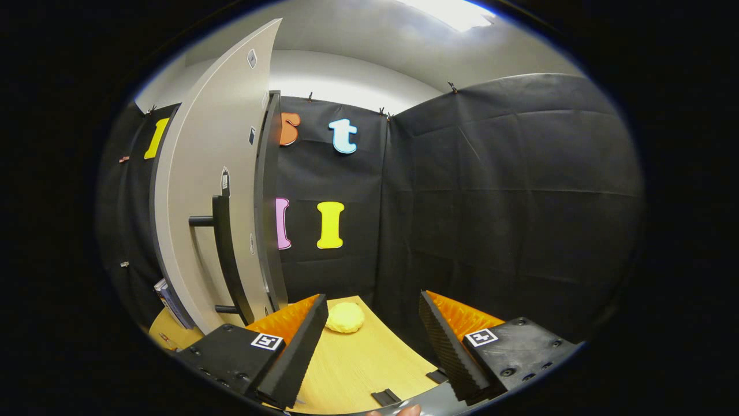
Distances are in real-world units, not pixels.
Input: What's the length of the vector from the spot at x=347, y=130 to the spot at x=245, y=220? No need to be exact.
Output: About 994 millimetres.
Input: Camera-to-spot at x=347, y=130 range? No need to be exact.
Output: About 1091 millimetres.
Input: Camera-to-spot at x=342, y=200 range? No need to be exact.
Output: About 1103 millimetres.
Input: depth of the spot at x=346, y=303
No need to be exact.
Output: About 726 millimetres.
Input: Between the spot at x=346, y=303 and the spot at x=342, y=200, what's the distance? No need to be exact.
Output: About 657 millimetres.
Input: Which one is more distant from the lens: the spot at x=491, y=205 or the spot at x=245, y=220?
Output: The spot at x=491, y=205.
